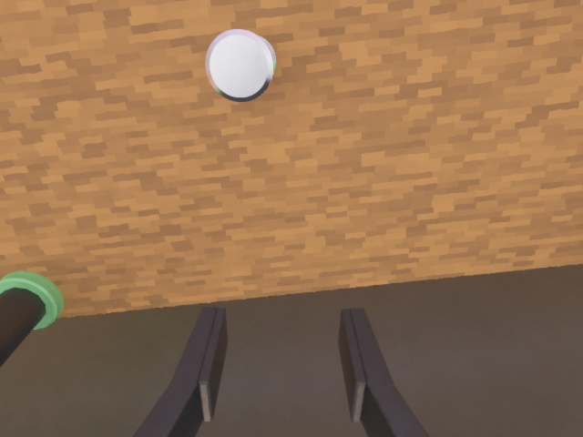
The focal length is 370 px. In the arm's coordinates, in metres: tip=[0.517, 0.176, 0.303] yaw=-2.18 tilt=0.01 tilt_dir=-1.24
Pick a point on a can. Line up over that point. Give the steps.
Can: at (240, 65)
Spot straight below the gripper: (283, 116)
Offset right in the picture ≈ -0.034 m
Offset up in the picture ≈ 0.061 m
Picture right, in the arm's axes = (cos(yaw), sin(yaw)) = (cos(-2.18), sin(-2.18)) = (-0.572, -0.820)
Picture up, in the arm's axes = (-sin(yaw), cos(yaw)) = (0.820, -0.572)
Move = offset right · picture right + offset up · picture up = -0.034 · (-0.572, -0.820) + 0.061 · (0.820, -0.572) = (0.069, -0.007) m
Goal = tip + move = (0.517, 0.176) + (0.069, -0.007) = (0.586, 0.169) m
Distance to move = √(0.069² + (-0.007)²) = 0.069 m
Lined up already (within 0.02 m)? 0.069 ≥ 0.02, so no
